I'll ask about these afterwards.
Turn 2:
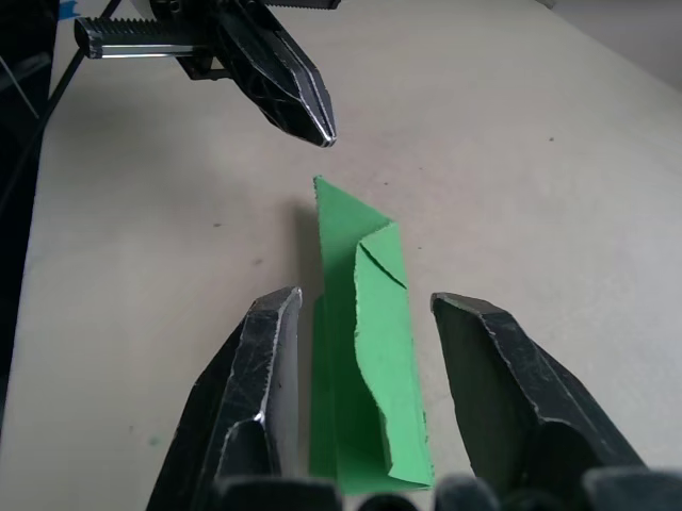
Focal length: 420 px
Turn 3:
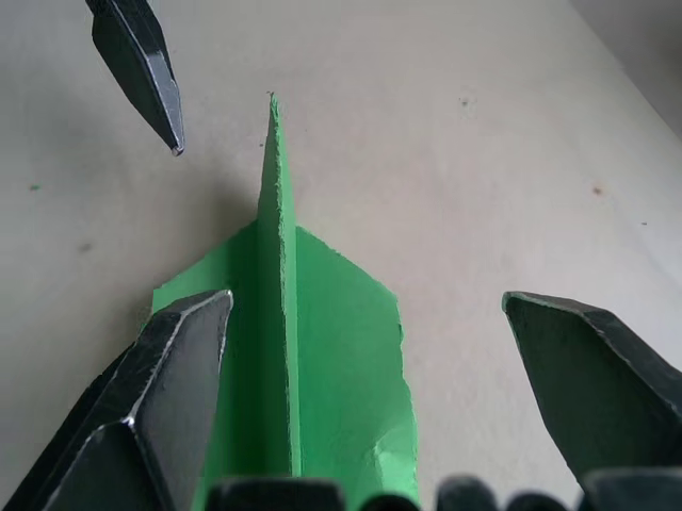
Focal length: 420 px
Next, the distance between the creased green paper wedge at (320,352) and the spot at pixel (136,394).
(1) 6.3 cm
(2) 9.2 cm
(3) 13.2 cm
2
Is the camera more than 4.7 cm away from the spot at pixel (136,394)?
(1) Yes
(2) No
1
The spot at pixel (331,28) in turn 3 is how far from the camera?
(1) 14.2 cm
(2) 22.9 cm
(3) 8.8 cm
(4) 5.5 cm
2
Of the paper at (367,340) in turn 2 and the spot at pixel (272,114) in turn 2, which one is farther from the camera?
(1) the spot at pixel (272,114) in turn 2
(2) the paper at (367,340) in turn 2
1
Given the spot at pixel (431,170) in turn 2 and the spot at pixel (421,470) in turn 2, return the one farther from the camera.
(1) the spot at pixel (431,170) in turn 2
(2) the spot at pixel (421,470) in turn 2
1
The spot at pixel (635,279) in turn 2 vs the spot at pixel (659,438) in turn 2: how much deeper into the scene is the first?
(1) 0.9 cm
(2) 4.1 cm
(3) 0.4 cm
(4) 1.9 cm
2
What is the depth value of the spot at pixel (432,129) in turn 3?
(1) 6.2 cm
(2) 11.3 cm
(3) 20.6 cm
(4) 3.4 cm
3
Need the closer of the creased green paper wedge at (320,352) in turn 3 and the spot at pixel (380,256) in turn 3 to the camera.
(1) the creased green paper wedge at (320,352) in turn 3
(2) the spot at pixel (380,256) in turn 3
1
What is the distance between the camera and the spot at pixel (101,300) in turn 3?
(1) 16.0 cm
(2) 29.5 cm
1
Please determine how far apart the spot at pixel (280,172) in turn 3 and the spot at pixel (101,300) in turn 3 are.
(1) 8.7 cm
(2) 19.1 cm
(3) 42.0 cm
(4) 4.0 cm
1
